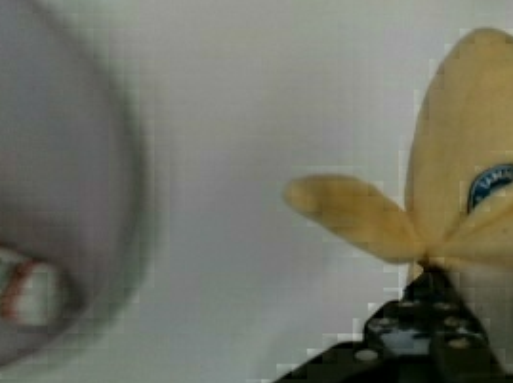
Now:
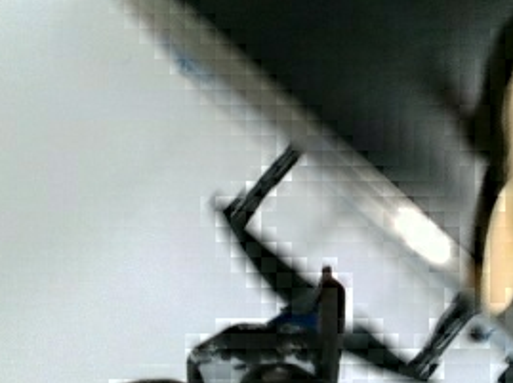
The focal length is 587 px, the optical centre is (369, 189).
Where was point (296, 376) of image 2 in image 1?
on the gripper
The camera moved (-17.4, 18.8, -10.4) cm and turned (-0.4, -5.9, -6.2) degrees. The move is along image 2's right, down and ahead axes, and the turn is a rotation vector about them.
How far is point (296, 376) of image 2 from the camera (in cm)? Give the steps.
In image 1: it moves with the camera, so can't triangulate
Depth by eye: about 10.2 cm
